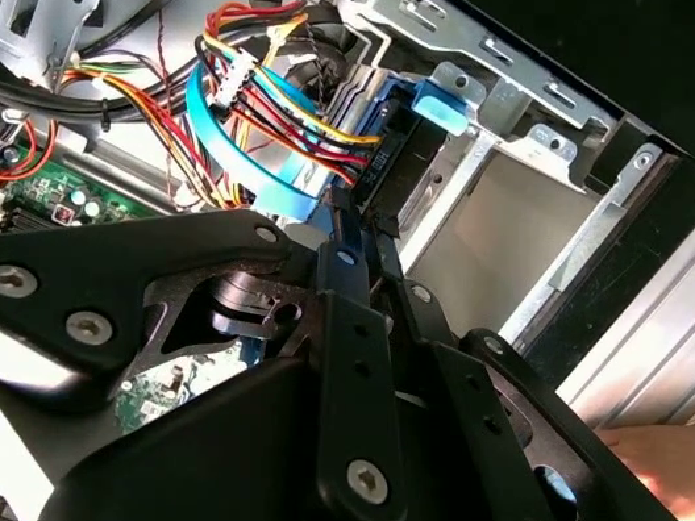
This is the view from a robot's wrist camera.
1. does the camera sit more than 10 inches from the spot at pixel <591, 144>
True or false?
false
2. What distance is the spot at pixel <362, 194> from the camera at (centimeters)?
Estimated at 17.0 centimeters.
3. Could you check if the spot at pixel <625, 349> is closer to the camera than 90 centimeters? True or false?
true
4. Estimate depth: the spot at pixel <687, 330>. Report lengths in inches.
Depth: 15.2 inches.
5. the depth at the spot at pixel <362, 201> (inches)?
It's 6.7 inches away.
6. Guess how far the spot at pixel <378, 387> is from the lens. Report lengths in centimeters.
8.2 centimeters.
